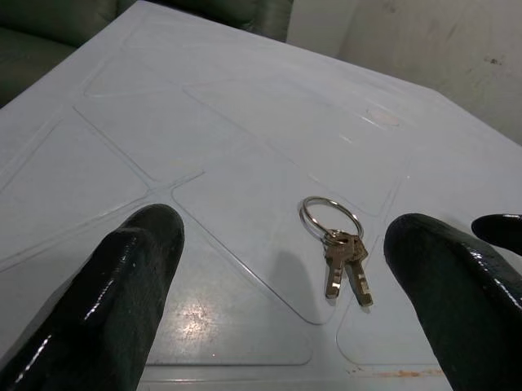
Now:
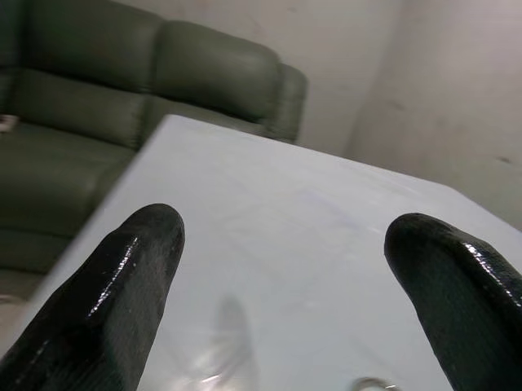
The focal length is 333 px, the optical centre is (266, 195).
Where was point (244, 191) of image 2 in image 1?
[219, 69]
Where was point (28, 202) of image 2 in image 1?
out of view
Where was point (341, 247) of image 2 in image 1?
[315, 118]
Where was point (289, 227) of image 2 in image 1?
[263, 99]
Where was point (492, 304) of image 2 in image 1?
on the gripper
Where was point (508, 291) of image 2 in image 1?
on the gripper
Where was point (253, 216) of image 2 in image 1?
[226, 87]
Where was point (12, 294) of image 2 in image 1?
out of view
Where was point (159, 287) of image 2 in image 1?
on the gripper
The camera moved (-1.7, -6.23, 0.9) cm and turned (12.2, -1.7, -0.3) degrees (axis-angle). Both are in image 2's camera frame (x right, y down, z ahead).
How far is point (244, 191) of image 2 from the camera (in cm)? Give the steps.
Match in image 1: (219, 69)
Lens distortion: small
With the camera's turn undone = (219, 69) rotated by (-12.2, 1.7, 0.3) degrees = (232, 145)
Disparity in y = 145 - 191 = -46 px
Pixels from centre = 145 - 195 = -50 px
Depth = (focal length · move down - pixels from centre · move ahead) / disparity = (333 · (-6.23) - (-50) · 0.9) / (-46) = (-2074.59 - (-45)) / (-46) = -2029.59 / (-46) = 44.1 cm
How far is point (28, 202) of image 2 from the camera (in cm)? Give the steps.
Match in image 1: out of view, so can't triangulate
Estimated depth ≈ 83.5 cm
